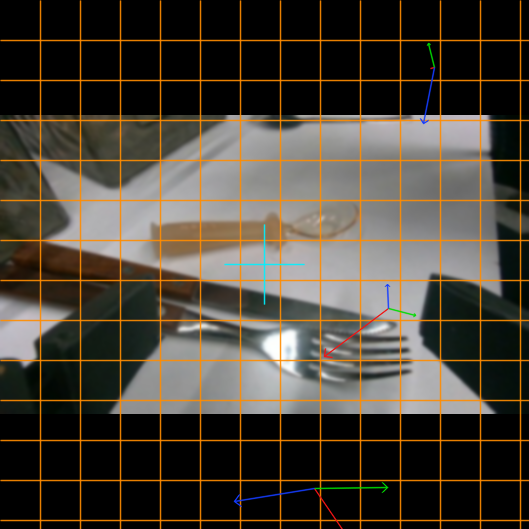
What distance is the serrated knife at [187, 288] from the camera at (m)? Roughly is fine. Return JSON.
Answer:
{"estimate_m": 0.14}
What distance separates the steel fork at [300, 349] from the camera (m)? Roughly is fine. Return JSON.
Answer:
{"estimate_m": 0.13}
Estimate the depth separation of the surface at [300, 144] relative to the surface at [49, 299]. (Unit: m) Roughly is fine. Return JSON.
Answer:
{"estimate_m": 0.13}
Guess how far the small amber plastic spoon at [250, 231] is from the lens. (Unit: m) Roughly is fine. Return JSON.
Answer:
{"estimate_m": 0.17}
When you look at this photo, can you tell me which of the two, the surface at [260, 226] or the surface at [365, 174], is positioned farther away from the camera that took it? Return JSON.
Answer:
{"estimate": "surface at [365, 174]"}
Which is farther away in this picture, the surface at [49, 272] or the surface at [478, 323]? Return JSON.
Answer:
{"estimate": "surface at [49, 272]"}
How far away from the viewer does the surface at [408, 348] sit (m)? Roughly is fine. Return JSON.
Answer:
{"estimate_m": 0.14}
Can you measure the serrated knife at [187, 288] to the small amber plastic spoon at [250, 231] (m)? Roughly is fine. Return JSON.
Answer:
{"estimate_m": 0.05}
